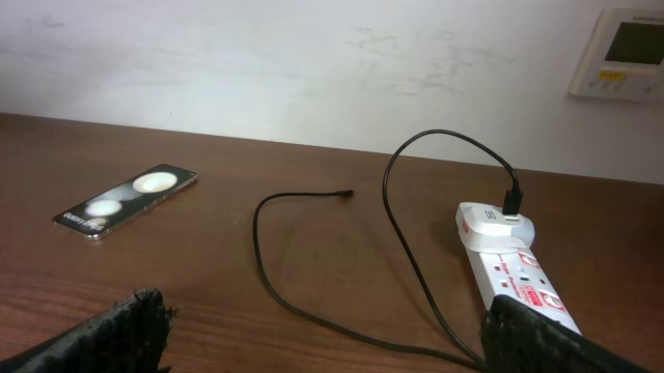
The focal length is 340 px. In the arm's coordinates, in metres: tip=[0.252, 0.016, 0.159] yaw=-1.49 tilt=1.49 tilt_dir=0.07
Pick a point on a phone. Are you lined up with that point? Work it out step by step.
Phone: pixel (98, 216)
Spot straight below the gripper: below the picture
Error right in the picture: about -0.264 m
Error up in the picture: about 0.260 m
Picture right, in the arm's axes = (cos(yaw), sin(yaw)) = (cos(-1.49), sin(-1.49)) = (0.081, -0.997)
Picture up, in the arm's axes = (-sin(yaw), cos(yaw)) = (0.997, 0.081)
Move = error right * picture right + error up * picture up = -0.264 * (0.081, -0.997) + 0.260 * (0.997, 0.081) = (0.238, 0.284) m
Goal = tip + move = (0.252, 0.016) + (0.238, 0.284) = (0.490, 0.300) m
Distance to move = sqrt(0.238^2 + 0.284^2) = 0.371 m
Lined up (within 0.02 m)? 0.371 >= 0.02, so no
